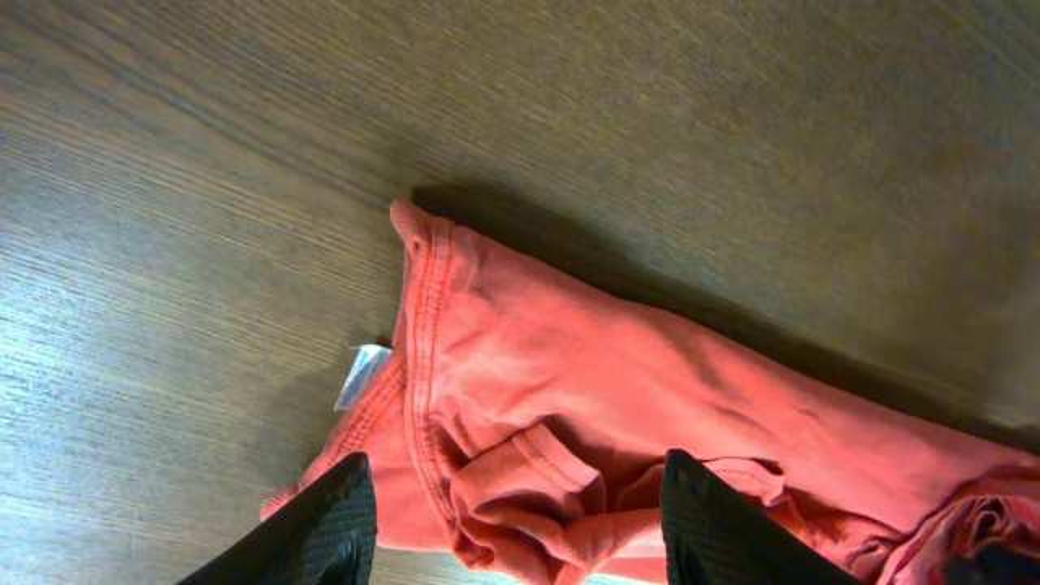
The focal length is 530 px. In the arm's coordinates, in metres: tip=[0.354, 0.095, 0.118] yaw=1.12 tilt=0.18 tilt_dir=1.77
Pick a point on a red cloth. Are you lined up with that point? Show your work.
Red cloth: pixel (546, 381)
Going straight down, the gripper lands at: (479, 290)
Offset right in the picture ≈ 0.027 m
Offset up in the picture ≈ -0.041 m
Picture right, in the arm's axes = (cos(yaw), sin(yaw)) = (cos(1.12), sin(1.12)) = (0.436, 0.900)
Picture up, in the arm's axes = (-sin(yaw), cos(yaw)) = (-0.900, 0.436)
Move = offset right * picture right + offset up * picture up = 0.027 * (0.436, 0.900) + (-0.041) * (-0.900, 0.436) = (0.049, 0.006) m
Goal = tip + move = (0.354, 0.095) + (0.049, 0.006) = (0.403, 0.101) m
Length of the move = sqrt(0.049^2 + 0.006^2) = 0.049 m
Lined up (within 0.02 m)? 0.049 >= 0.02, so no
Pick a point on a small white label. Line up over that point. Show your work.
Small white label: pixel (374, 355)
Going straight down, the gripper lands at: (479, 290)
Offset right in the picture ≈ -0.043 m
Offset up in the picture ≈ -0.036 m
Picture right, in the arm's axes = (cos(yaw), sin(yaw)) = (cos(1.12), sin(1.12)) = (0.436, 0.900)
Picture up, in the arm's axes = (-sin(yaw), cos(yaw)) = (-0.900, 0.436)
Move = offset right * picture right + offset up * picture up = -0.043 * (0.436, 0.900) + (-0.036) * (-0.900, 0.436) = (0.014, -0.054) m
Goal = tip + move = (0.354, 0.095) + (0.014, -0.054) = (0.368, 0.041) m
Length of the move = sqrt(0.014^2 + (-0.054)^2) = 0.056 m
Lined up already (within 0.02 m)? 0.056 >= 0.02, so no
